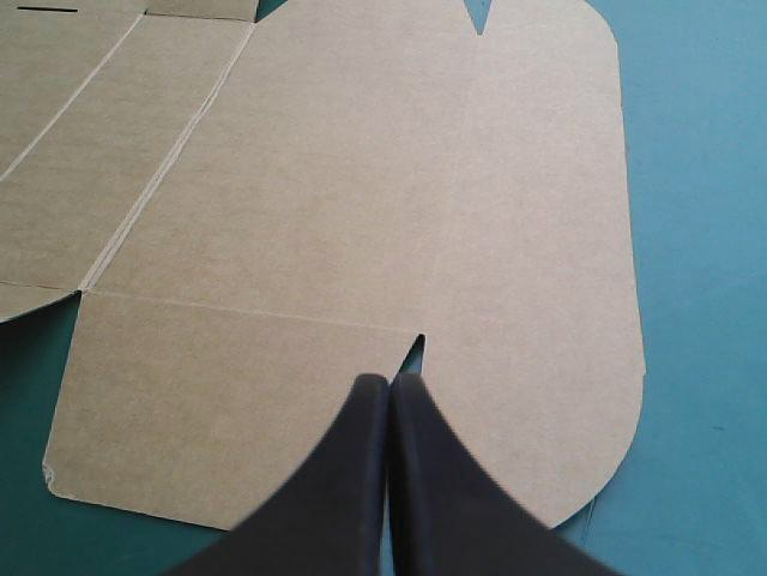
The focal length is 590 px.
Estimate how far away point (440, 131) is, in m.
0.38
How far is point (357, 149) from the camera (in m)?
0.38
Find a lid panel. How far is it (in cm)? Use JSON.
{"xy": [420, 180], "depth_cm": 35.5}
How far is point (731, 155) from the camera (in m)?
0.35
